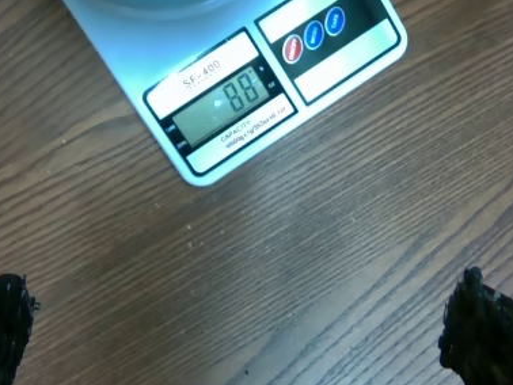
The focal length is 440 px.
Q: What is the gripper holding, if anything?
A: nothing
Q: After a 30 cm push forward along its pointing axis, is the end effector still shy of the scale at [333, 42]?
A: No
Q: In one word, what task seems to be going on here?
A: weighing
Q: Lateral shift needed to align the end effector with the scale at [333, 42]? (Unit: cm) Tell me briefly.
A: 5.0 cm right to line up with the scale at [333, 42].
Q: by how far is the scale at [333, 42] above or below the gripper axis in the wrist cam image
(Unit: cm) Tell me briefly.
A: Target offset 1.5 cm up.
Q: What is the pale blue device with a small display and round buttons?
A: a digital kitchen scale
